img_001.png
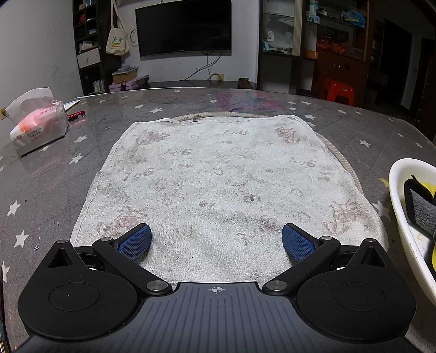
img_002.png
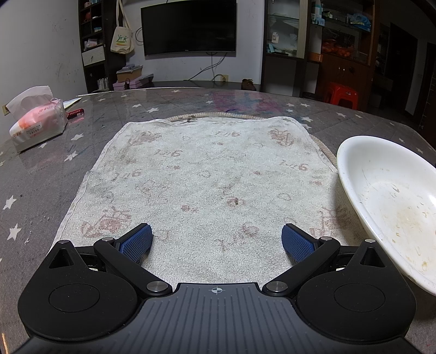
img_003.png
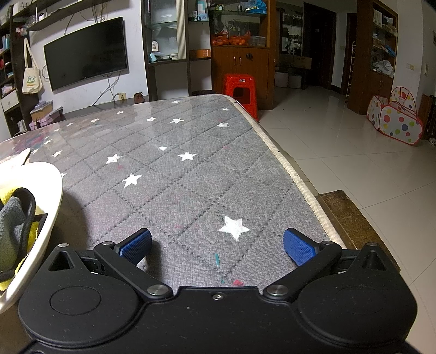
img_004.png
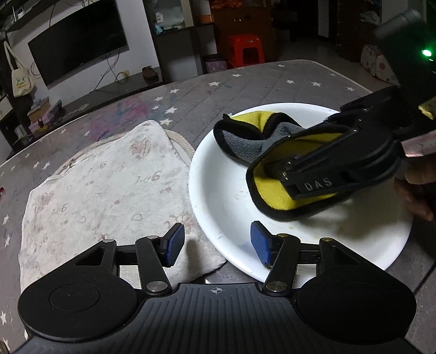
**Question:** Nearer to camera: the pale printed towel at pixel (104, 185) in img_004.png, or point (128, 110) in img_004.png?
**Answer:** the pale printed towel at pixel (104, 185) in img_004.png

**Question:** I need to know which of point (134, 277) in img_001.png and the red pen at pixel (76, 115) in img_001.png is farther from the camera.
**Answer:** the red pen at pixel (76, 115) in img_001.png

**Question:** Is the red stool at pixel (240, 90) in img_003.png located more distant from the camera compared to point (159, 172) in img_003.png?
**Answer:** yes

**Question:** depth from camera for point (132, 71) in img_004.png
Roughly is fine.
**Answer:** 1826 millimeters

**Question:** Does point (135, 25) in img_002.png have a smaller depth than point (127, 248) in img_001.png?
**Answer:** no

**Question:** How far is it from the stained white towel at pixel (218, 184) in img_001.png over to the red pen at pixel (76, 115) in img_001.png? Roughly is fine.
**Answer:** 395 millimeters

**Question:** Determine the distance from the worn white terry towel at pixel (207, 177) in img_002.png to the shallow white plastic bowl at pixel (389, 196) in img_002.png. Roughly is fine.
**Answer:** 217 millimeters

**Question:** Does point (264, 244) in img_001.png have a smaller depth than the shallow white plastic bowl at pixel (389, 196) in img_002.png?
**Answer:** yes

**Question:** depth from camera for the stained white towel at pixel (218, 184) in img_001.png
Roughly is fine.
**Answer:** 200 millimeters

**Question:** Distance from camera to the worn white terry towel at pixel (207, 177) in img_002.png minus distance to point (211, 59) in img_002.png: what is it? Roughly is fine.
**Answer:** -1736 millimeters

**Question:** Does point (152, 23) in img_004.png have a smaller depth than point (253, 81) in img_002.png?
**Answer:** yes

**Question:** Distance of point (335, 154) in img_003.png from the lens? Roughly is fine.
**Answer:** 1551 millimeters

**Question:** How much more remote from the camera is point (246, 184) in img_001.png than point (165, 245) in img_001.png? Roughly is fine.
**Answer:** 55 millimeters

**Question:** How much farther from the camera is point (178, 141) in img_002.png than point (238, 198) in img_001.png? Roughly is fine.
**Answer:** 81 millimeters

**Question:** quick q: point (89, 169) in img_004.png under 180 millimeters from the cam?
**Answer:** no

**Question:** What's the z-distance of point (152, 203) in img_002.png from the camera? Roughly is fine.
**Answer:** 179 millimeters

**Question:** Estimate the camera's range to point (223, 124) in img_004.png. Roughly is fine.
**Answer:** 210 millimeters

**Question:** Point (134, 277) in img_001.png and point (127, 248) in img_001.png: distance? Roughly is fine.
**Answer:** 41 millimeters

